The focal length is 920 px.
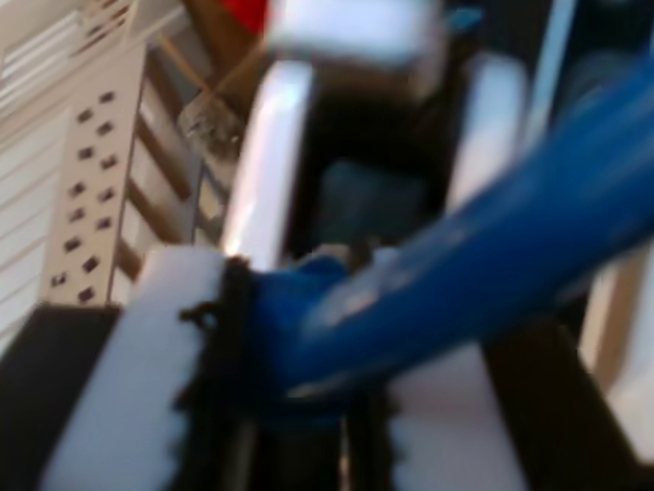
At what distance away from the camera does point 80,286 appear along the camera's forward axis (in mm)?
3381

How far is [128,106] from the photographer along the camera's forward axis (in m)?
3.57

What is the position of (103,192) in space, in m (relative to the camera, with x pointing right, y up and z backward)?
(-0.843, 0.201, -3.471)

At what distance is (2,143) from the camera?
11.808ft

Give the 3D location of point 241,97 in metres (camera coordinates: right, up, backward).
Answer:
(-0.307, 0.535, -3.328)

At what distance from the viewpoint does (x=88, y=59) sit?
11.989 ft

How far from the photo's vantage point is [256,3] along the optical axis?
3.12m

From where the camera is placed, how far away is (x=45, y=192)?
354.1 centimetres

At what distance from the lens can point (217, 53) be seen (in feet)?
11.21

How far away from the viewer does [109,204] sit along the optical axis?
3455mm

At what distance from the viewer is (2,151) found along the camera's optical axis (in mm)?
3608

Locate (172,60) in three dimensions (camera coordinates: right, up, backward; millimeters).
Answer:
(-607, 725, -3637)
